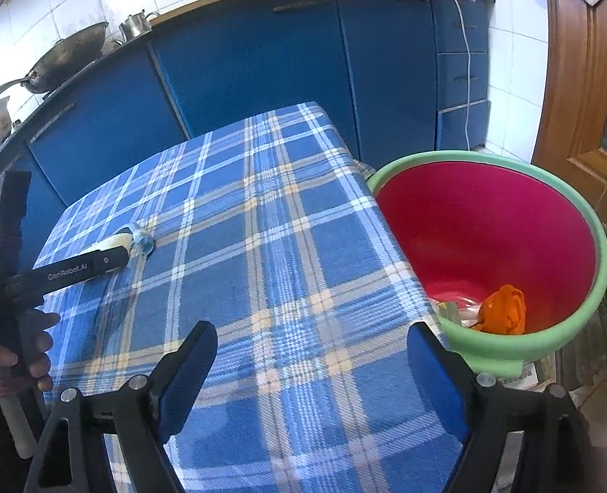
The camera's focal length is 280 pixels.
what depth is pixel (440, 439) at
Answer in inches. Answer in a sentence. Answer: Pixel (440, 439) sits 3.5 in from the camera.
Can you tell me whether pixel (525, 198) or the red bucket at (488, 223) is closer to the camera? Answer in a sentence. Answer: Out of pixel (525, 198) and the red bucket at (488, 223), closest to the camera is pixel (525, 198).
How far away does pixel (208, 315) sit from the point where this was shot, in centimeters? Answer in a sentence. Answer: Measured from the camera, pixel (208, 315) is 17.0 cm away.
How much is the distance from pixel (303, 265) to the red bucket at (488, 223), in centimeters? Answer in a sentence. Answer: A straight line from pixel (303, 265) to the red bucket at (488, 223) would be 27.4 cm long.
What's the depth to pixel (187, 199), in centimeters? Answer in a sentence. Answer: Pixel (187, 199) appears at a camera distance of 27.1 cm.
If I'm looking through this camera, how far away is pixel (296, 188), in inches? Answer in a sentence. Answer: The distance from the camera to pixel (296, 188) is 9.3 in.
